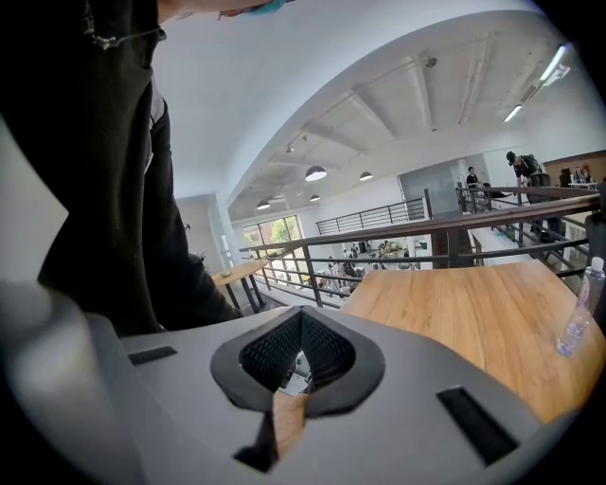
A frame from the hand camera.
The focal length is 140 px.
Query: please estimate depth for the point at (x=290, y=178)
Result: 623 centimeters
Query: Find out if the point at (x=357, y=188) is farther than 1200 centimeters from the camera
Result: no
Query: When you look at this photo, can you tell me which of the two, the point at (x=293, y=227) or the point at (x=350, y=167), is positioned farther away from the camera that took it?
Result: the point at (x=293, y=227)
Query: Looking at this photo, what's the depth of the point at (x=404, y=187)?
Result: 516 centimeters
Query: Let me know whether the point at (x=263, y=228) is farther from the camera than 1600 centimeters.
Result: no
